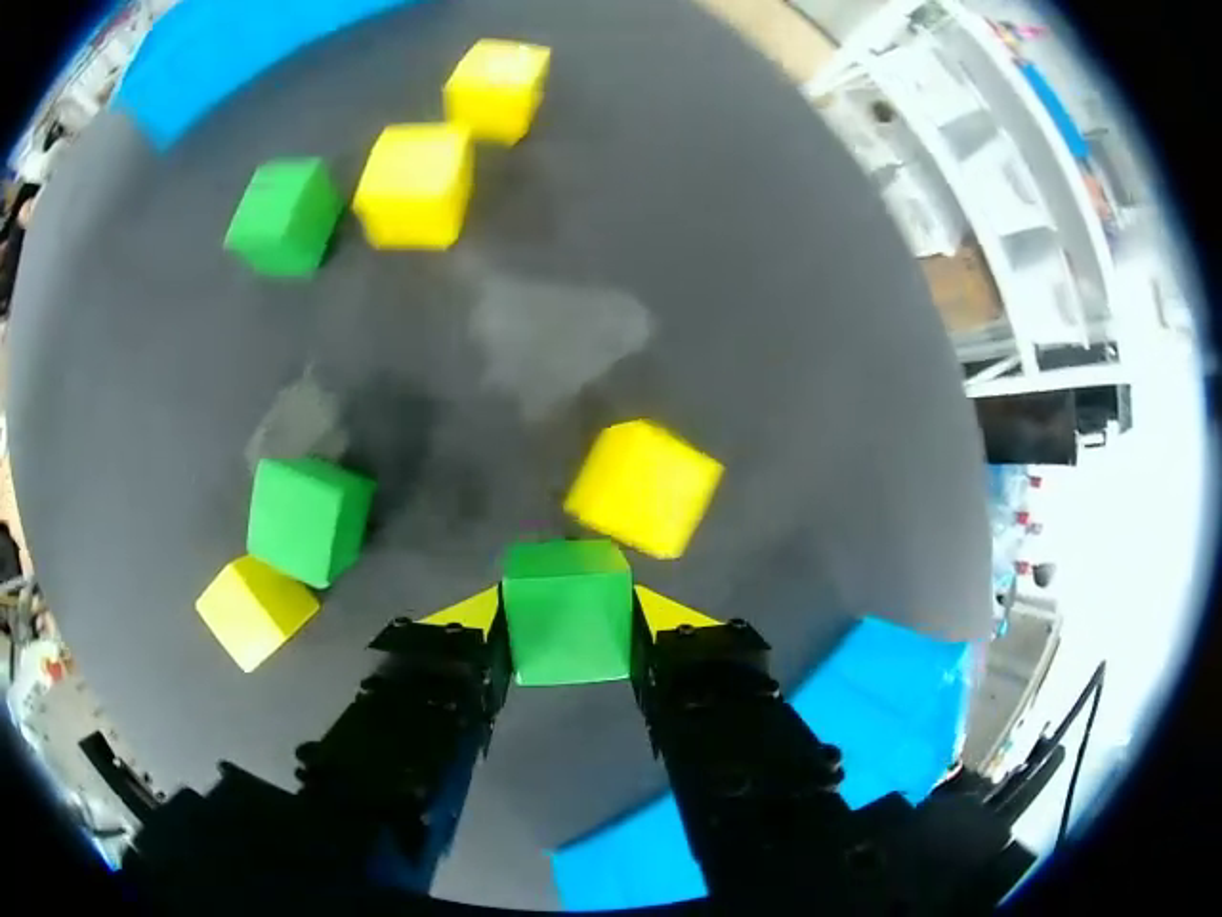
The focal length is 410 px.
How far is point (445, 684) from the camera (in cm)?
6.0
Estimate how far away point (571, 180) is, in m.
0.13
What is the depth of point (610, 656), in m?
0.09
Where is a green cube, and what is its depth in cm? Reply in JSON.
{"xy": [566, 591], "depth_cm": 8.3}
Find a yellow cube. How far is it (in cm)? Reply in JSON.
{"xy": [642, 491], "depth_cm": 10.3}
